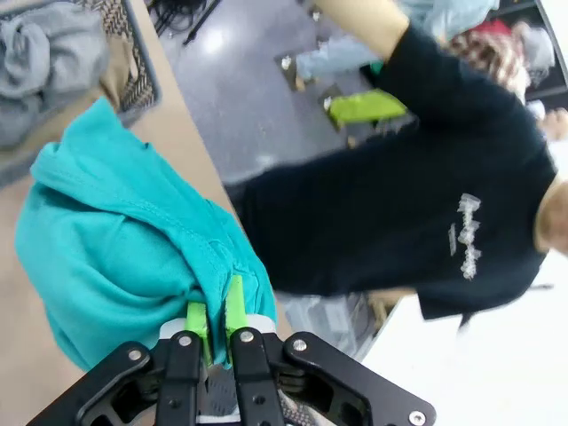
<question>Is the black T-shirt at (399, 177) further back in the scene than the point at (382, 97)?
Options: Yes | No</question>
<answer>No</answer>
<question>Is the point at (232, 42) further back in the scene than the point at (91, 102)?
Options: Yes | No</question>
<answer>Yes</answer>
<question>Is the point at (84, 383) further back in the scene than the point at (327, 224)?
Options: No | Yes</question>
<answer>No</answer>
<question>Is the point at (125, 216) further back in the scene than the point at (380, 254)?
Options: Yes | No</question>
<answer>No</answer>
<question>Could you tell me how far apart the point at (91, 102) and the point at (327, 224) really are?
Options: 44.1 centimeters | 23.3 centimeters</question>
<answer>44.1 centimeters</answer>
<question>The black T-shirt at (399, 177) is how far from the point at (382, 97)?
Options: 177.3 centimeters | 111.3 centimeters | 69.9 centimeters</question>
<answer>177.3 centimeters</answer>
